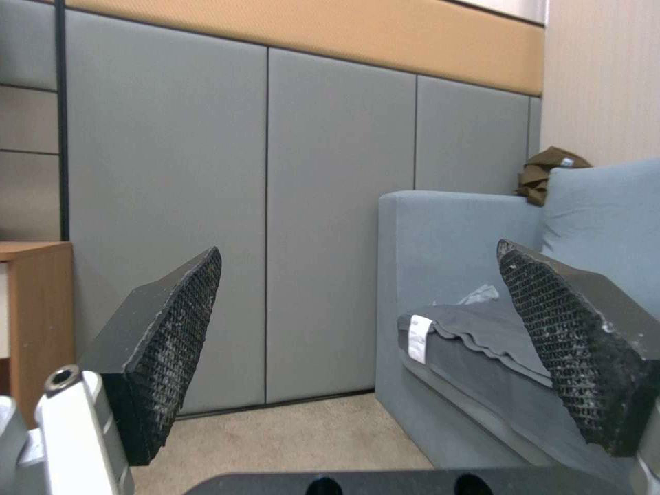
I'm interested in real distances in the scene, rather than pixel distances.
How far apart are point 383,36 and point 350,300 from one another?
25.02 inches

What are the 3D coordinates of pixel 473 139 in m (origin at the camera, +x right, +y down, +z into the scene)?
(0.499, -0.287, 1.182)

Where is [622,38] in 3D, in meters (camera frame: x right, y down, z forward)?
(0.858, -0.464, 0.987)

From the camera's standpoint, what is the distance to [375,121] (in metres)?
1.054

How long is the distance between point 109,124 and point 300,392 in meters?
0.794

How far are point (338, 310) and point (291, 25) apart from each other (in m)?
0.664

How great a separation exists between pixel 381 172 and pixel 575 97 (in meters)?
0.703

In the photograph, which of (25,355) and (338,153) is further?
(338,153)

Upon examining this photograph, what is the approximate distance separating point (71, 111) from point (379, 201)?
0.864 m

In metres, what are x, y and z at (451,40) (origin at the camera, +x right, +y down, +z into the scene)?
(0.401, -0.520, 1.122)

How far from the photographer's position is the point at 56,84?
84.3 centimetres

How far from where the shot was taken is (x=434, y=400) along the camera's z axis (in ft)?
2.587

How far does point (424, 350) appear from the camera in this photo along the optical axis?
2.613 feet

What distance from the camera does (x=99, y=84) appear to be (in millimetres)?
860

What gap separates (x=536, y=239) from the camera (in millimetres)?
1142

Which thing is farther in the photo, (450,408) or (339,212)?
(339,212)

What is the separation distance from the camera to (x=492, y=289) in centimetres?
109.2

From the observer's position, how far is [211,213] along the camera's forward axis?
0.963m

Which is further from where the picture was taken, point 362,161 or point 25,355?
point 362,161

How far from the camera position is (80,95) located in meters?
0.853

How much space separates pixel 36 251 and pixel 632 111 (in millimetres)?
1570
